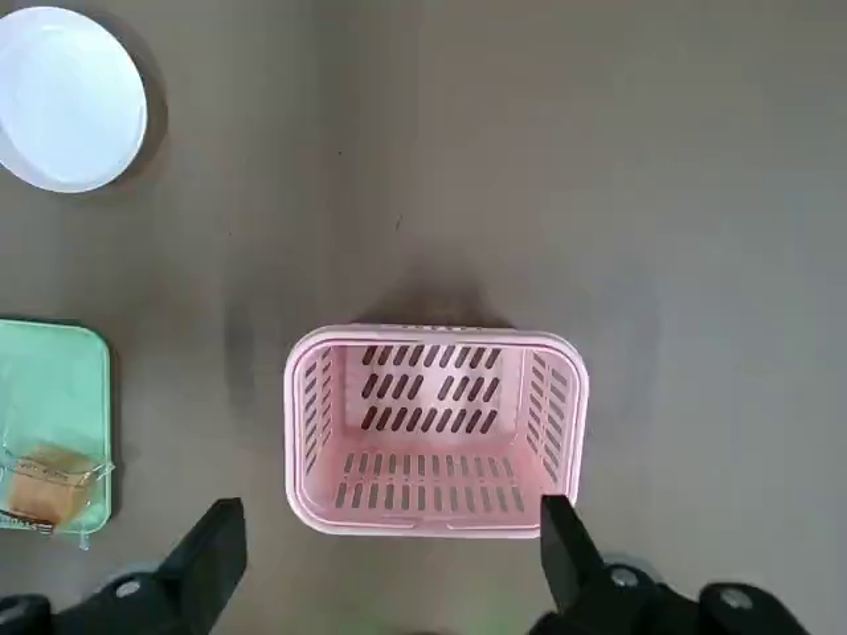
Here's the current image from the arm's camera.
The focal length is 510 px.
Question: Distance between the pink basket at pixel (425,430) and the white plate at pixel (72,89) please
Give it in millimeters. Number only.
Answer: 546

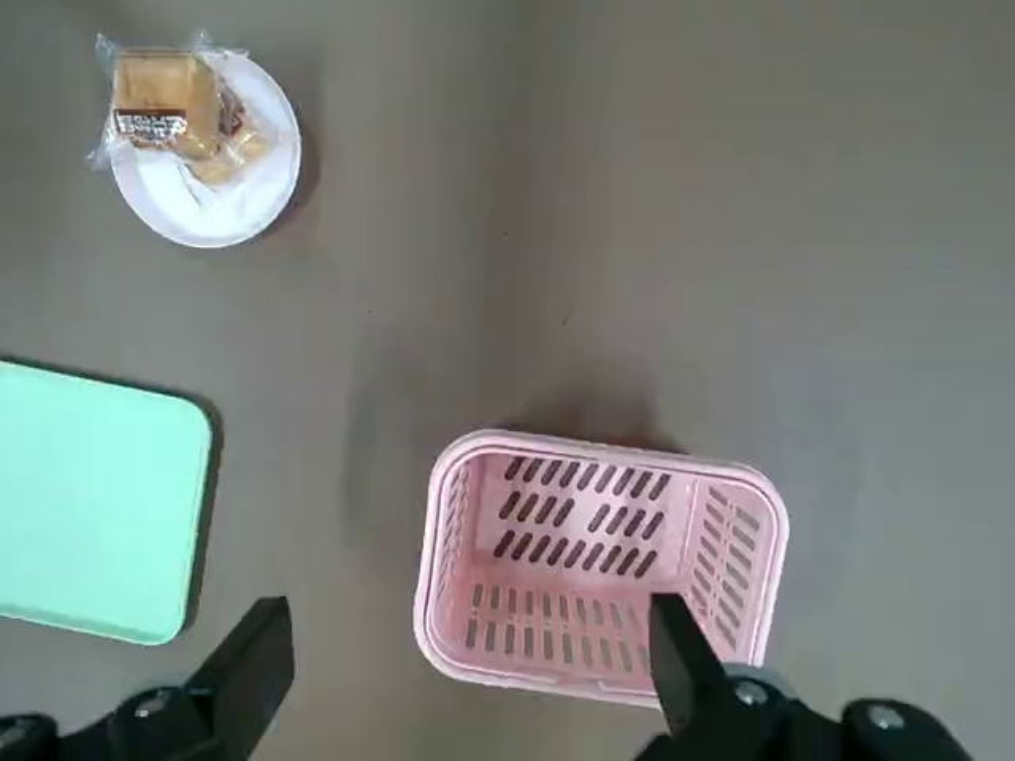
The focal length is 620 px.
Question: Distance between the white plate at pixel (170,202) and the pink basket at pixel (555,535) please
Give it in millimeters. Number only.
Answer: 504

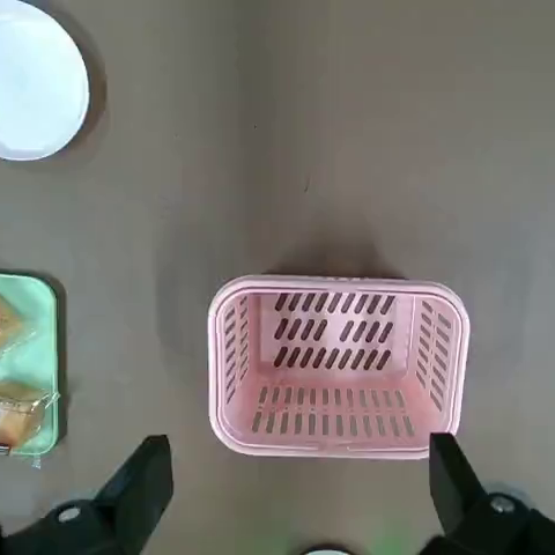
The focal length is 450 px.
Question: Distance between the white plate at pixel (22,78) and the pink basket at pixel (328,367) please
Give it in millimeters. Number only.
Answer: 542

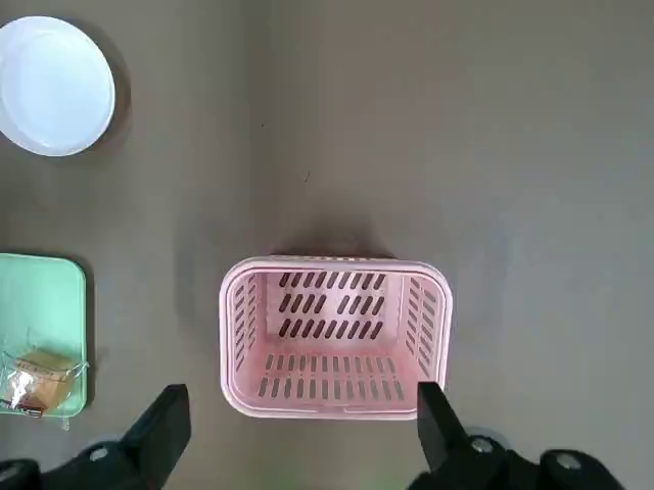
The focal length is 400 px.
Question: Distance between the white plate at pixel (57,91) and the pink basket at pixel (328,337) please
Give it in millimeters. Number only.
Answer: 537

